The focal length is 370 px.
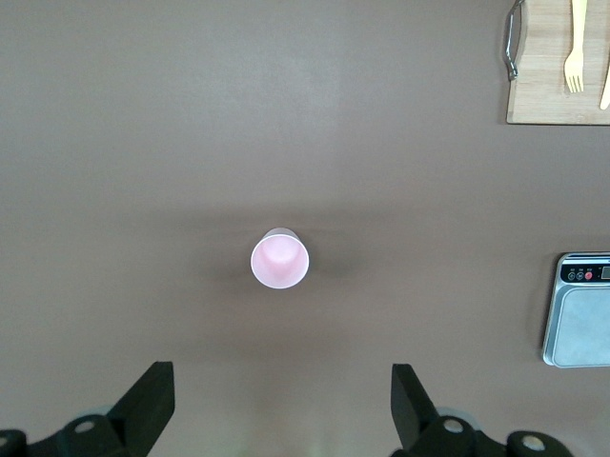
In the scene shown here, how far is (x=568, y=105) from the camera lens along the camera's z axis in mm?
535

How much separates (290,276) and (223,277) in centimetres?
12.0

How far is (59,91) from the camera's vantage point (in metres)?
0.493

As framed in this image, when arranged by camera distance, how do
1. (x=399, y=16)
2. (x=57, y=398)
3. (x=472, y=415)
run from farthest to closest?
(x=472, y=415)
(x=57, y=398)
(x=399, y=16)

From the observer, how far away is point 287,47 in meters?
0.498

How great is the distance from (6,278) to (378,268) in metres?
0.568

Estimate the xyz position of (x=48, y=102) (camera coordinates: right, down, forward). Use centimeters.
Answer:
(-35.2, -17.7, 49.5)

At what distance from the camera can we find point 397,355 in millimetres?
629

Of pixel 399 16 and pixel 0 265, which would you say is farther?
pixel 0 265

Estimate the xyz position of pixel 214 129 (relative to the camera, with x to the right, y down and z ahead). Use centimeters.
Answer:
(-13.1, -14.6, 51.9)

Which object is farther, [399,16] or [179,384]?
[179,384]

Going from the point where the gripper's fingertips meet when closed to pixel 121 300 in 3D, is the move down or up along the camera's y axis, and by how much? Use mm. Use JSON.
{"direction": "down", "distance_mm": 43}

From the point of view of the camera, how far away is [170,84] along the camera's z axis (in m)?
0.500

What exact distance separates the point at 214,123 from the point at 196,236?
0.551 feet

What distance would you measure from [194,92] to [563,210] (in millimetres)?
591

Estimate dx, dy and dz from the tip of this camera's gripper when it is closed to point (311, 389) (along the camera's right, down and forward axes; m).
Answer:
(0.016, 0.209, 0.470)

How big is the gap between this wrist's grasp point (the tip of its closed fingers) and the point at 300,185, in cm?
40.5

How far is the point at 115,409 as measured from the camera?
0.116 metres

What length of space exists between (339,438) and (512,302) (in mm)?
387

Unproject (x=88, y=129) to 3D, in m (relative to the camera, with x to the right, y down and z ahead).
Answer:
(-0.304, -0.144, 0.507)

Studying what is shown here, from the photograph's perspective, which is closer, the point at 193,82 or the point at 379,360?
the point at 193,82

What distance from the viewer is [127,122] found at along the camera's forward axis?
1.668 ft

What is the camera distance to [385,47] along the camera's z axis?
50.7 centimetres

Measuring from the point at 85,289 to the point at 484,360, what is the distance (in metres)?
0.671

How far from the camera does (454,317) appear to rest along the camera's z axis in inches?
24.35

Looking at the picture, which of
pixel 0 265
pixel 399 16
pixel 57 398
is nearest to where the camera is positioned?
pixel 399 16

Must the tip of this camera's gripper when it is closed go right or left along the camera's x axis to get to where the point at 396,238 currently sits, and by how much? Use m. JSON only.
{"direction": "right", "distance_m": 0.149}
